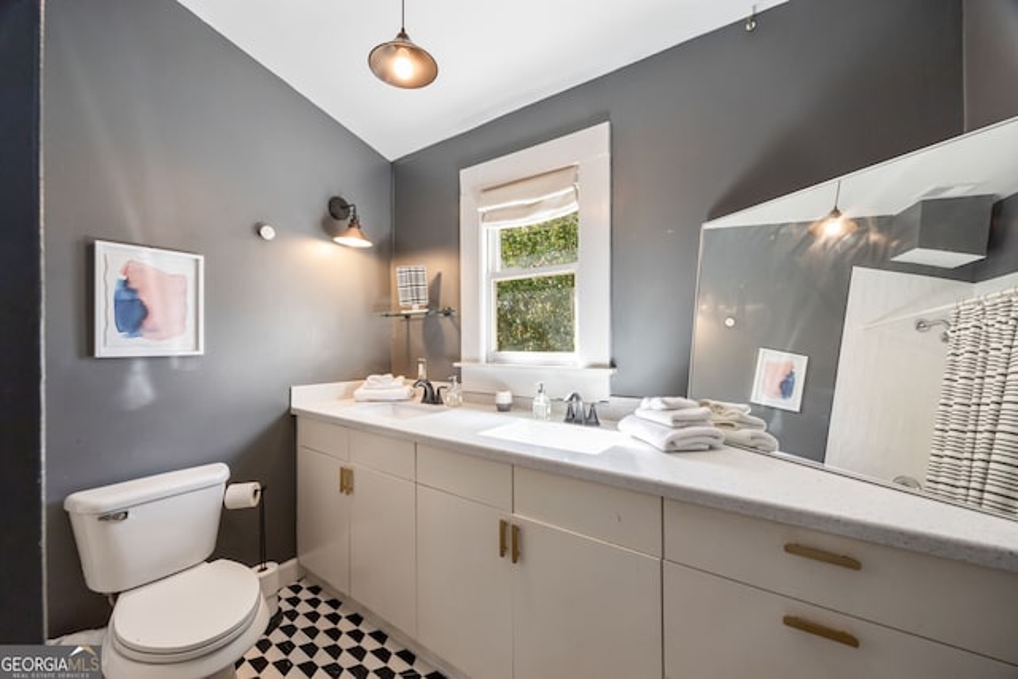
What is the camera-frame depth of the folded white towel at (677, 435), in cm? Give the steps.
Edges: (617, 428), (723, 443)
Actual span across the view ≈ 34.9 cm
Span in the image = √((723 - 617)² + (443 - 428)²) = 107 px
Focal length ≈ 380 px
Distance = focal length × actual span / span in the image = 380 × 34.9 / 107 = 123.9 cm
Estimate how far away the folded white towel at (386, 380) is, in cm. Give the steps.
Edges: (363, 382), (405, 381)
Actual span across the view ≈ 24.8 cm
Span in the image = √((405 - 363)² + (382 - 381)²) = 42 px
Distance = focal length × actual span / span in the image = 380 × 24.8 / 42 = 224.4 cm
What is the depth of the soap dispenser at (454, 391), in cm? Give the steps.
Edges: (453, 375), (453, 407)
Actual span across the view ≈ 18.1 cm
Span in the image = 407 - 375 = 32 px
Distance = focal length × actual span / span in the image = 380 × 18.1 / 32 = 214.9 cm
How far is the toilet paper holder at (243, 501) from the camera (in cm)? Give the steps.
Edges: (257, 481), (260, 571)
Actual span across the view ≈ 39.5 cm
Span in the image = √((260 - 257)² + (571 - 481)²) = 90 px
Distance = focal length × actual span / span in the image = 380 × 39.5 / 90 = 166.8 cm
